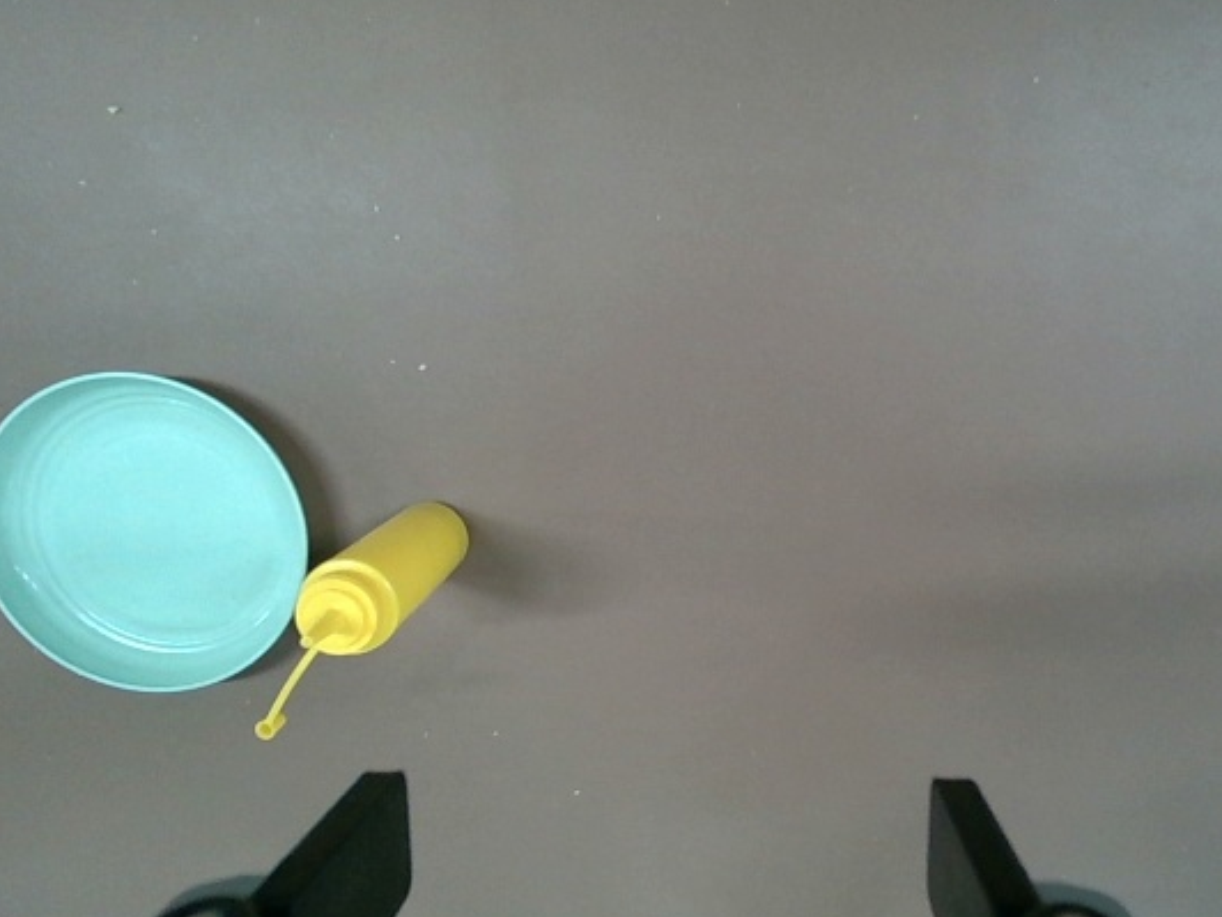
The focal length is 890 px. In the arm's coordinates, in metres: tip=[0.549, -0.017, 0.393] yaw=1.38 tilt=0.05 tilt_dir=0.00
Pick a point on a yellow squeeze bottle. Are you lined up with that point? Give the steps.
Yellow squeeze bottle: pixel (354, 598)
Going straight down, the gripper lands at: (706, 471)
Error right in the picture ≈ -0.161 m
Error up in the picture ≈ -0.034 m
Picture right, in the arm's axes = (cos(yaw), sin(yaw)) = (cos(1.38), sin(1.38)) = (0.190, 0.982)
Picture up, in the arm's axes = (-sin(yaw), cos(yaw)) = (-0.982, 0.190)
Move = error right × picture right + error up × picture up = -0.161 × (0.190, 0.982) + (-0.034) × (-0.982, 0.190) = (0.003, -0.165) m
New position = tip + move = (0.549, -0.017) + (0.003, -0.165) = (0.552, -0.182) m
Length of the move = √(0.003² + (-0.165)²) = 0.165 m
Lined up (within 0.02 m)? 0.165 ≥ 0.02, so no
